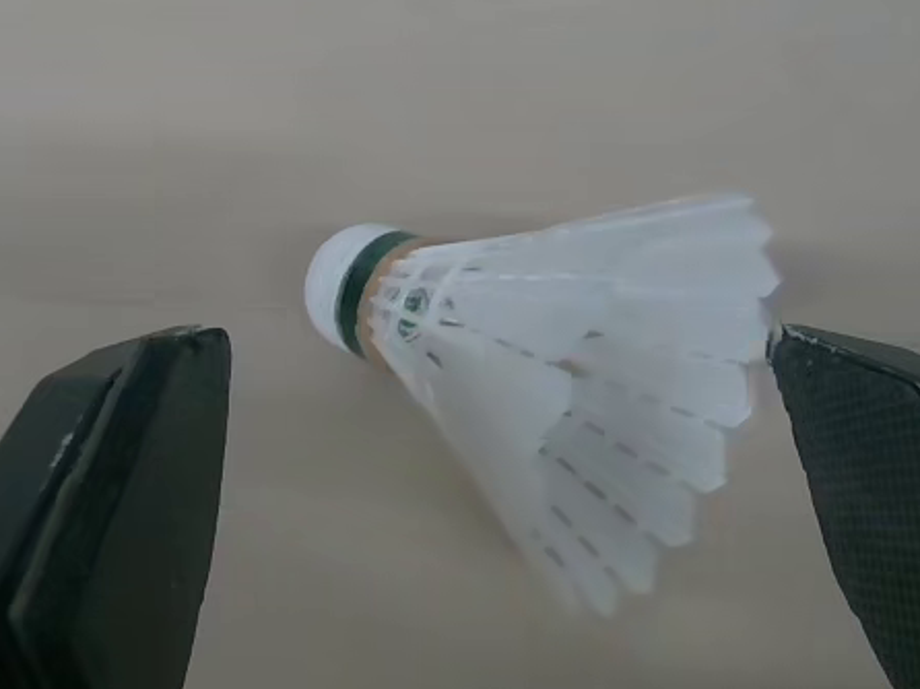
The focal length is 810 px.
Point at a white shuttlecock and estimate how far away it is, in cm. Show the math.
Location: (576, 355)
Edge pixels: (536, 232), (565, 596)
Span in the image = √((565 − 536)² + (596 − 232)²) = 365 px
Actual span ≈ 5.7 cm
Depth = focal length × actual span ÷ span in the image = 810 × 5.7 ÷ 365 = 12.6 cm
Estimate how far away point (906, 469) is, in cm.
7.5
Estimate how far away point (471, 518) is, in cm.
13.4
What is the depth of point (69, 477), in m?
0.06
